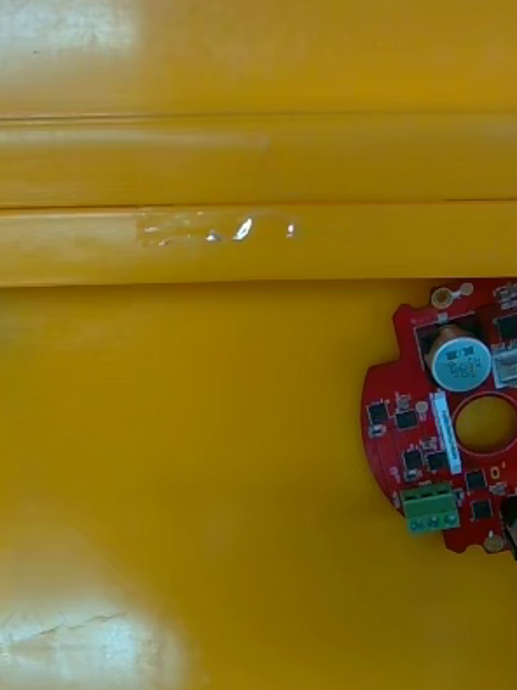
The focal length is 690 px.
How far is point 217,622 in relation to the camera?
0.231m

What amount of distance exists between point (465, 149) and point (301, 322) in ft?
0.250

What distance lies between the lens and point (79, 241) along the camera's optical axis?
0.139 meters

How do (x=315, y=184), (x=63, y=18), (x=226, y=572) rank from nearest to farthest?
(x=315, y=184)
(x=63, y=18)
(x=226, y=572)

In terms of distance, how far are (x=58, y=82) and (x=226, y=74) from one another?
0.148 feet

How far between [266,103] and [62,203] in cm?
7.9

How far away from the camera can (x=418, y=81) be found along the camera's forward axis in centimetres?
19.6

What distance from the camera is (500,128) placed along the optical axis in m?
0.147

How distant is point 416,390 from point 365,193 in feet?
0.277

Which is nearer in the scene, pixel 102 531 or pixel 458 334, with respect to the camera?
pixel 458 334

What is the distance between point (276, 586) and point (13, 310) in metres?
0.125

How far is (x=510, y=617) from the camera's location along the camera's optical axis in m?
0.242

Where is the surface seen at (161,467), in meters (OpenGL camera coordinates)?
(-0.031, -0.039, -0.215)

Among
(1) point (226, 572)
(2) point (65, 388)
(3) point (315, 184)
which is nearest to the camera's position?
(3) point (315, 184)

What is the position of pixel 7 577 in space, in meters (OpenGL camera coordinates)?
(-0.084, -0.078, -0.220)

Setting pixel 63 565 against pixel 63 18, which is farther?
pixel 63 565

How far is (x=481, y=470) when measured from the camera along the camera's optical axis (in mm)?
216

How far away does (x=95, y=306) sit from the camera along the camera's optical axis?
0.201 metres

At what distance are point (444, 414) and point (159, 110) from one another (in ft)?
0.395

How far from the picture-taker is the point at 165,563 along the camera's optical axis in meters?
0.224

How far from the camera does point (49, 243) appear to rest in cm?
13.9

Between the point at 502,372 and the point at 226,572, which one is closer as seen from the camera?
the point at 502,372

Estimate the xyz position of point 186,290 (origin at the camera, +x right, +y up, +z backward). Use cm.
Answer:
(-2.1, 1.6, -20.3)
